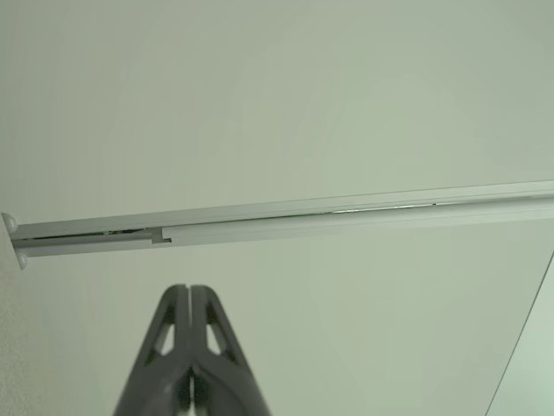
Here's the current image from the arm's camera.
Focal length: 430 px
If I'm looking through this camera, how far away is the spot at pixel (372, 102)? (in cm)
The camera is 74 cm from the spot at pixel (372, 102).
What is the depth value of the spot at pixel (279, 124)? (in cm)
The depth is 72 cm.
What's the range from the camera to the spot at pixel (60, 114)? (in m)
Around 0.64 m.
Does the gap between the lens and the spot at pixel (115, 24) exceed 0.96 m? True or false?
false
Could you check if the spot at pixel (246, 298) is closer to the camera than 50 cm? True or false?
false
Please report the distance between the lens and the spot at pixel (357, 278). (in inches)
About 34 in.
